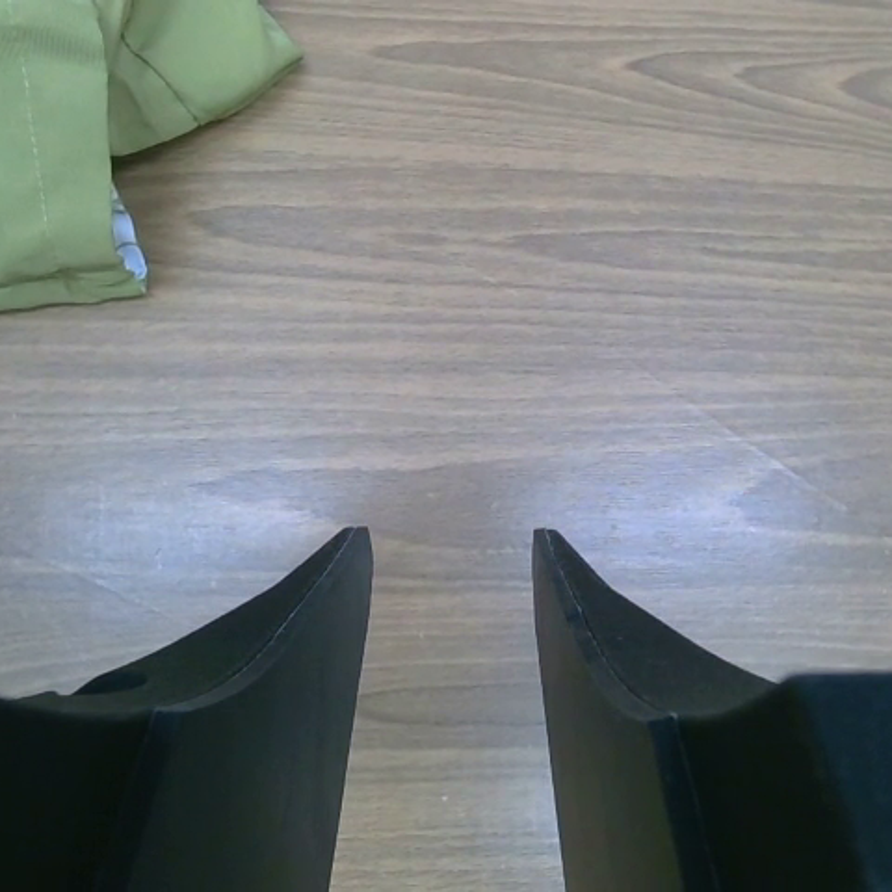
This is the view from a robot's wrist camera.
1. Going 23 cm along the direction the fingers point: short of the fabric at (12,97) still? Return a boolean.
false
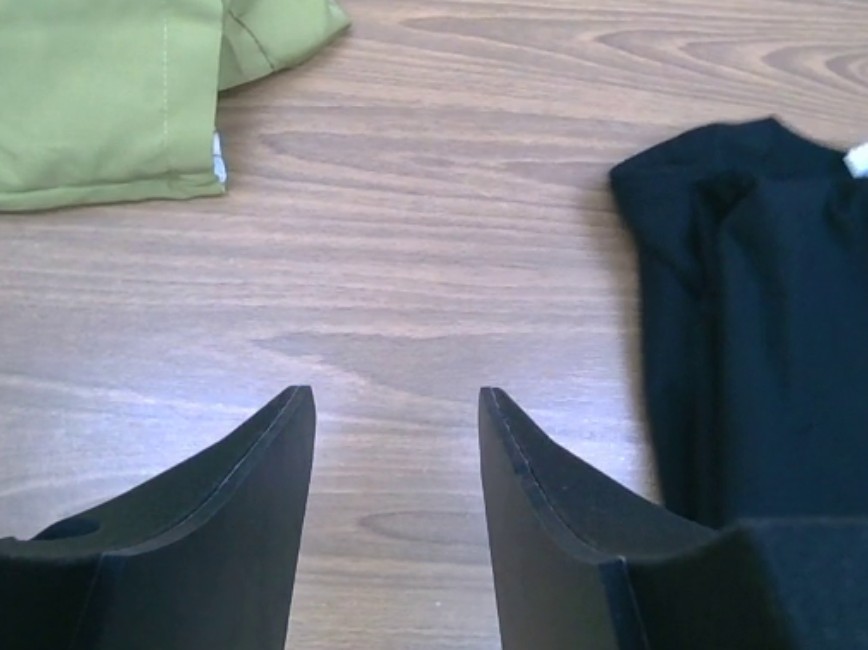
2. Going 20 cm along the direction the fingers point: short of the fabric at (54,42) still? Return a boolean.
false
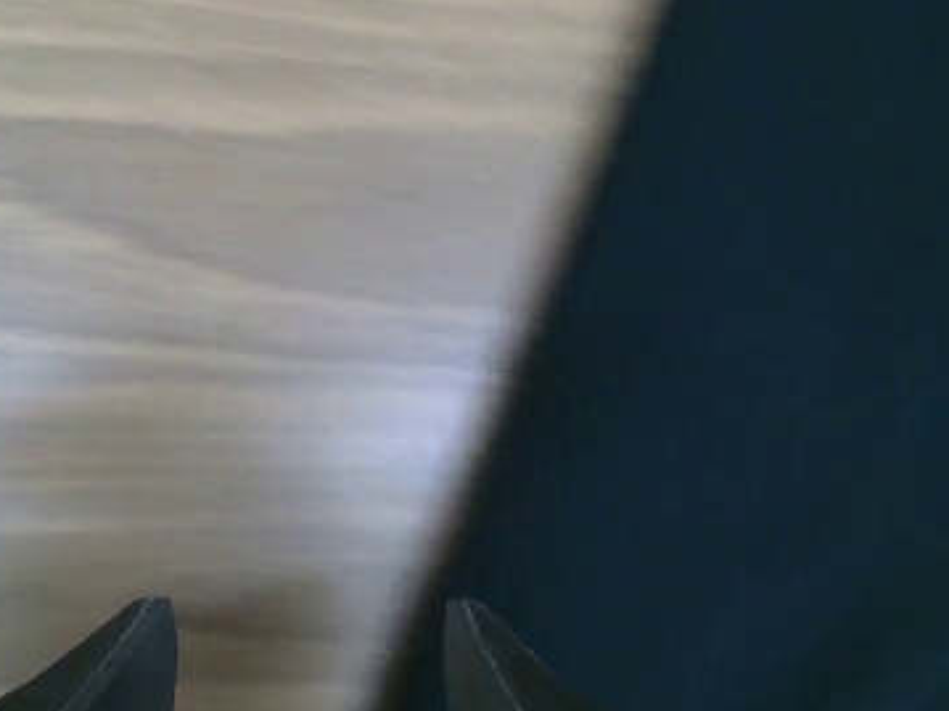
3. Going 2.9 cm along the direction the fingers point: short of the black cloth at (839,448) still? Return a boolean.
true
